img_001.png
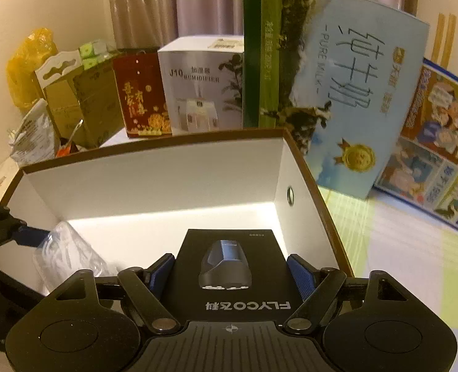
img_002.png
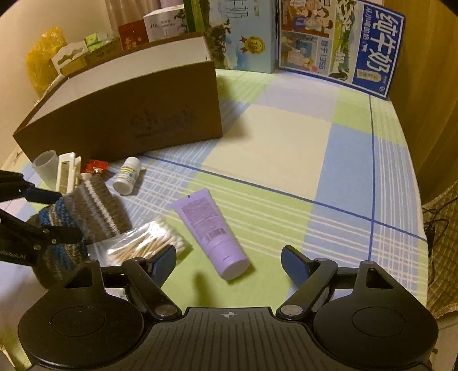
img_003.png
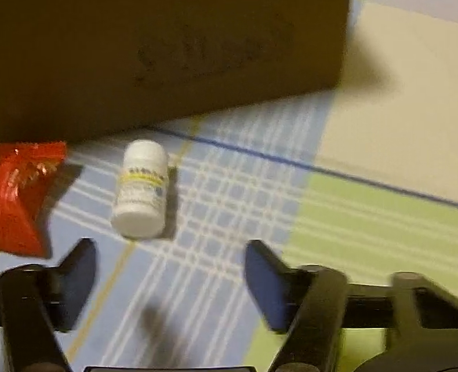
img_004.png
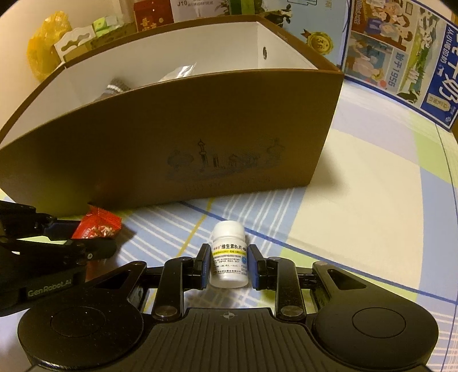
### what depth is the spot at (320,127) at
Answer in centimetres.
14

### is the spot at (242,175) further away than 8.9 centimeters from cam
yes

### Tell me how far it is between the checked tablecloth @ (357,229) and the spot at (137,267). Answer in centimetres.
18

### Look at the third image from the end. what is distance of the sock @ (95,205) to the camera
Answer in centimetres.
21

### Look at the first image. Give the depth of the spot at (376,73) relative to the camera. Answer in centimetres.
19

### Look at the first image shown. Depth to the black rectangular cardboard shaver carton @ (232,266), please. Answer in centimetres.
12

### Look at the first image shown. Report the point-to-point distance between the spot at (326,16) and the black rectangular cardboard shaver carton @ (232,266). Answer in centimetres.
24

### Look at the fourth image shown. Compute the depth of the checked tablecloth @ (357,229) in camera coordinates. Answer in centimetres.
17

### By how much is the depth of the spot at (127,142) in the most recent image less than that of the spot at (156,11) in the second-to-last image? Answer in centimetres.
7

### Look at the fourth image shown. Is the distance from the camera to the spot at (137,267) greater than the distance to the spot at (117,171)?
no

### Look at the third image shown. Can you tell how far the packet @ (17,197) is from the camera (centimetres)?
21

